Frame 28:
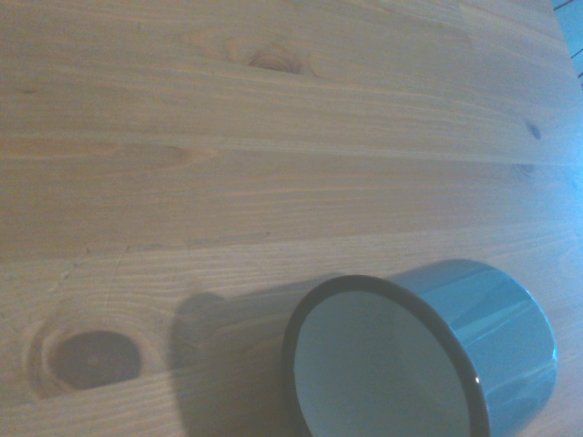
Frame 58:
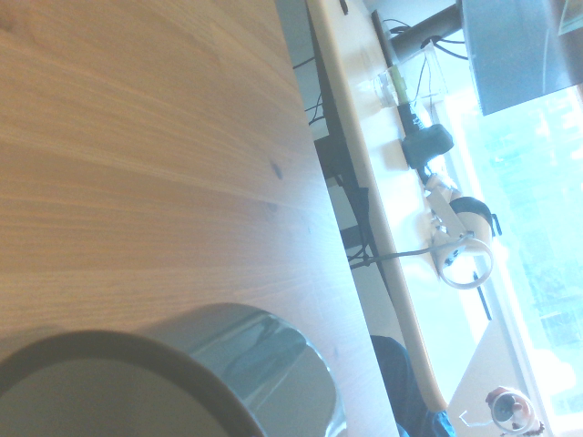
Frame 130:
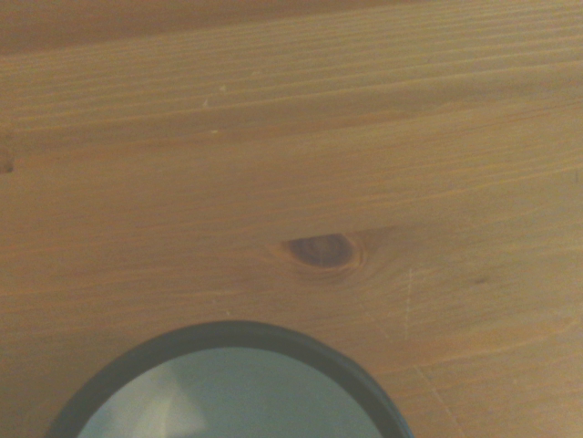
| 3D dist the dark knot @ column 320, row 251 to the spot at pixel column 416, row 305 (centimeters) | 4 |
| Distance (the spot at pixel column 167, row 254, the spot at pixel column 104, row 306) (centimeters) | 3 |
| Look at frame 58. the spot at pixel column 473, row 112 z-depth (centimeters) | 203 |
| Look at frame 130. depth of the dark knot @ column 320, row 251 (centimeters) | 22 |
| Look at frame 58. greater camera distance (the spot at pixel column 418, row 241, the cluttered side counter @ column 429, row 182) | cluttered side counter @ column 429, row 182 |
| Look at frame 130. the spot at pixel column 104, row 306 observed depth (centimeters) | 21 |
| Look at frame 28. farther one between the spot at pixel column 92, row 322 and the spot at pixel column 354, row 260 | spot at pixel column 354, row 260 |
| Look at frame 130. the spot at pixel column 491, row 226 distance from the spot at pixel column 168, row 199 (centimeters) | 13 |
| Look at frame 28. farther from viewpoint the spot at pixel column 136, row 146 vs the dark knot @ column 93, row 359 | spot at pixel column 136, row 146 |
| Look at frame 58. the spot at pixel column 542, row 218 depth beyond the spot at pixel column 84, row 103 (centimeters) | 171 |
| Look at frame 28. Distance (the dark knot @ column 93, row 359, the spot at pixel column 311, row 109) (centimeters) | 17 |
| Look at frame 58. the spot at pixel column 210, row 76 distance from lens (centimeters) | 38 |
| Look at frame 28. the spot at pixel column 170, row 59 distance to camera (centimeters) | 26 |
